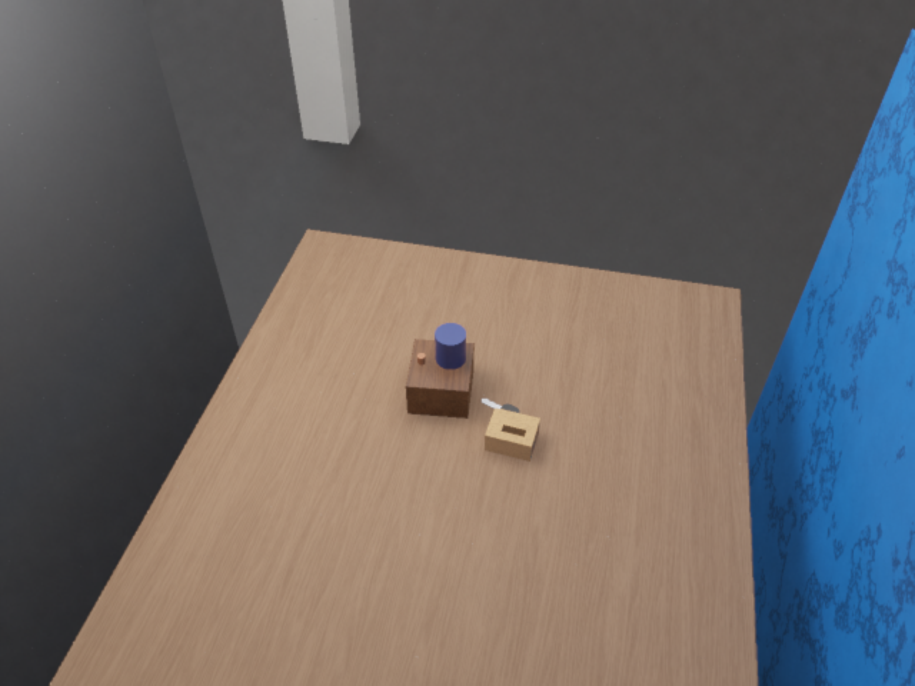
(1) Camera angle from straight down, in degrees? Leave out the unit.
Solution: 44
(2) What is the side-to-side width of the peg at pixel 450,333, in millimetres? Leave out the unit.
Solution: 42
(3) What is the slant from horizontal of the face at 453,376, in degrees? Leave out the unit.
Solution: 2
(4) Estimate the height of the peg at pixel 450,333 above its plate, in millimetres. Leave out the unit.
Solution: 47
